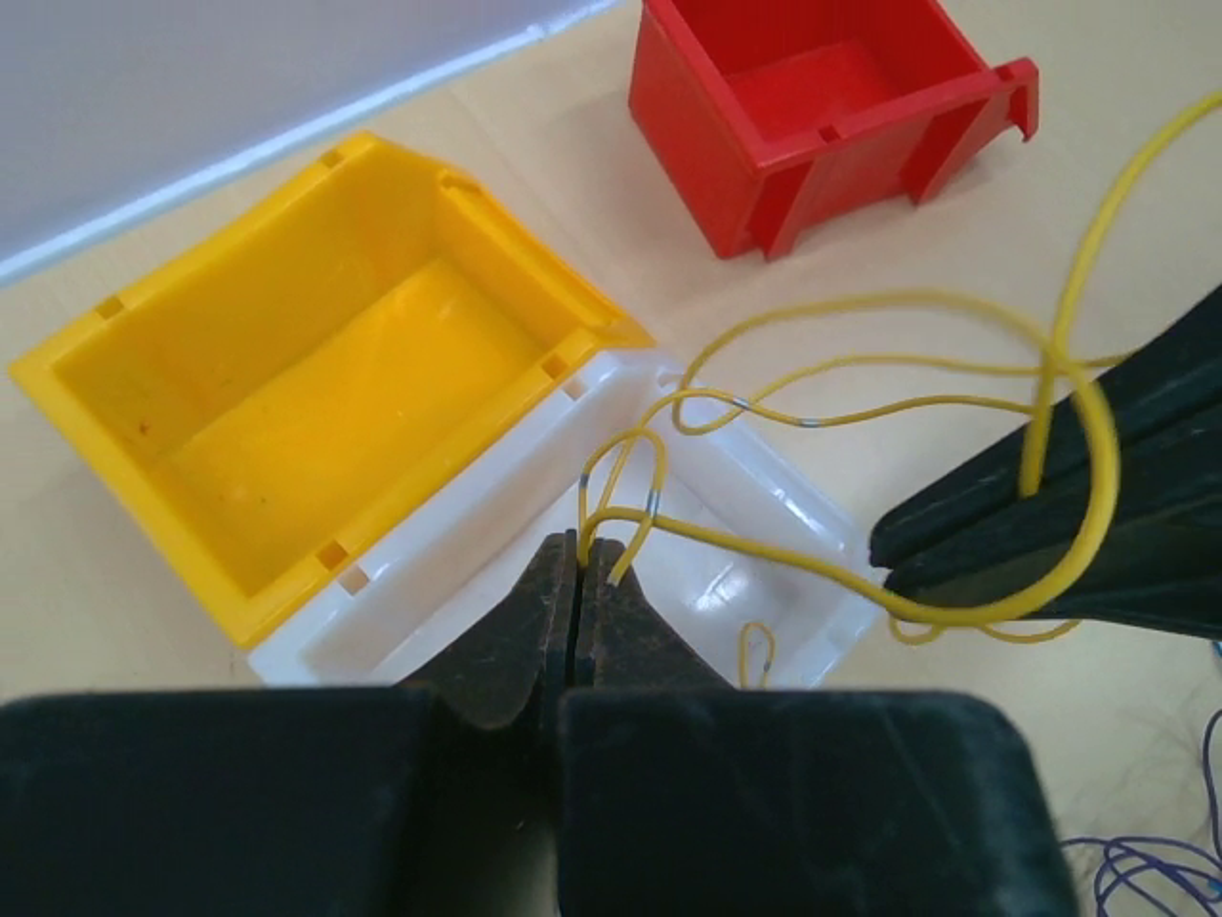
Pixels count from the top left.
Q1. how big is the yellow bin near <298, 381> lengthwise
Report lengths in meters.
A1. 0.173

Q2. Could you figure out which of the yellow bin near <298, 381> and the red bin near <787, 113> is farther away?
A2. red bin

